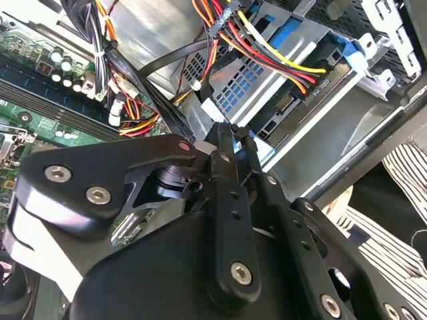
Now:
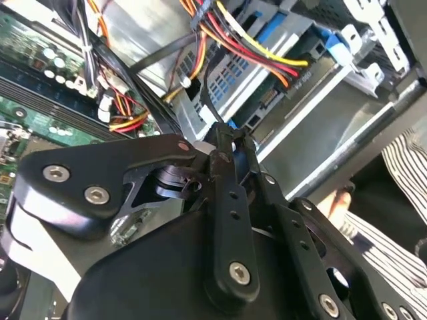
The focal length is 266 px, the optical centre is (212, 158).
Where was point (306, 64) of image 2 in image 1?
[324, 71]
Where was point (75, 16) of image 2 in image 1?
[88, 22]
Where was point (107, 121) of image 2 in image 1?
[117, 125]
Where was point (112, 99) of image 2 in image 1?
[123, 103]
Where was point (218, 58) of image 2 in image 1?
[229, 61]
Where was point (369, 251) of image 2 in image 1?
[365, 242]
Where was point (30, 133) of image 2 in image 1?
[35, 137]
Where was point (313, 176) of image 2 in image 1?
[324, 178]
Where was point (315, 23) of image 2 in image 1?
[331, 30]
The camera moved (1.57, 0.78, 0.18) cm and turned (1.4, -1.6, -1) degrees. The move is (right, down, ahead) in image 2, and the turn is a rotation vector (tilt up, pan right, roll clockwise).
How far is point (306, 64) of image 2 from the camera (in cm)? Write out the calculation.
Same point in image 1: (324, 71)
Lens distortion: small
Without the rotation = (324, 71) rotated by (-1.4, 1.6, 1) degrees = (333, 79)
Shift in x = 333 - 306 = 27 px
Pixels from centre = 333 - 212 = 121 px
Depth = (focal length * move right - pixels from centre * move ahead) / shift = (266 * 1.57 - 121 * 0.18) / 27 = (417.62 - 21.78) / 27 = 395.84 / 27 = 14.7 cm
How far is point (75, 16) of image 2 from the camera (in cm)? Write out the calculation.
Same point in image 1: (88, 22)
Lens distortion: small
Without the rotation = (88, 22) rotated by (-1.4, 1.6, 1) degrees = (101, 30)
Shift in x = 101 - 75 = 26 px
Pixels from centre = 101 - 212 = -111 px
Depth = (focal length * move right - pixels from centre * move ahead) / shift = (266 * 1.57 - (-111) * 0.18) / 26 = (417.62 - (-19.98)) / 26 = 437.6 / 26 = 16.8 cm
